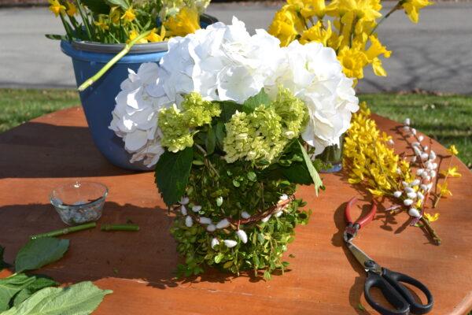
- Camera-wise, the glass bowl or the green hydrangea bloom at (264, 129), which is closer? Tell me briefly.
- Looks like the green hydrangea bloom.
- Whats the length of the green hydrangea bloom at (264, 129)
Tell me briefly.
- close to 0.13 meters
- Determine whether the blue plastic bucket is narrower than 0.65 meters. Write 1 for yes and 0 for no.
- 1
